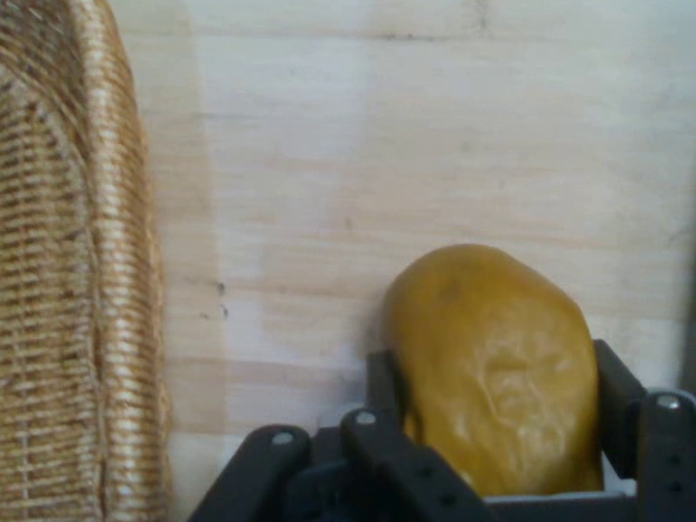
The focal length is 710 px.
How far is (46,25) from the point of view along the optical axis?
0.828 feet

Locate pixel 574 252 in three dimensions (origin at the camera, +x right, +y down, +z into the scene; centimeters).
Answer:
(7.4, -0.3, 23.2)

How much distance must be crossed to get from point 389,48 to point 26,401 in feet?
0.565

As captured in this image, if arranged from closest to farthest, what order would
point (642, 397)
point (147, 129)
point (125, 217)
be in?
1. point (642, 397)
2. point (125, 217)
3. point (147, 129)

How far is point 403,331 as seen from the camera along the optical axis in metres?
0.170

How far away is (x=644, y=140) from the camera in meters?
0.238

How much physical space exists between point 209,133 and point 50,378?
9.9cm

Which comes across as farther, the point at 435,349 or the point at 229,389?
the point at 229,389

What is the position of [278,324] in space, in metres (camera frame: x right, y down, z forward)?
(-0.023, 0.021, 0.239)

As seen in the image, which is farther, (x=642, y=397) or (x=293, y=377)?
(x=293, y=377)

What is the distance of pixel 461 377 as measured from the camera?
15.3 cm

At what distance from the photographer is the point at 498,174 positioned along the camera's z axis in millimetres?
241

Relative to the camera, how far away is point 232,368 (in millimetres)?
238

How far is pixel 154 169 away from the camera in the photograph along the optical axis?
25.6cm

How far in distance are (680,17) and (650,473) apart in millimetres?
191

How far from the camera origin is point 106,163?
17.5 centimetres

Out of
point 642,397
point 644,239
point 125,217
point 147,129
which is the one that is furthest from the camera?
point 147,129

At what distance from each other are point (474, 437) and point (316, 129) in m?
0.140

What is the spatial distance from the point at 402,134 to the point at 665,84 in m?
0.090

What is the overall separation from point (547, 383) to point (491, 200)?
9.8cm

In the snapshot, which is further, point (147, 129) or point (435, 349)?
point (147, 129)

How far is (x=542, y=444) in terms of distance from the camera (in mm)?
146

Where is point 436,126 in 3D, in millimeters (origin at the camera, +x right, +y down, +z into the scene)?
(31, -47, 248)
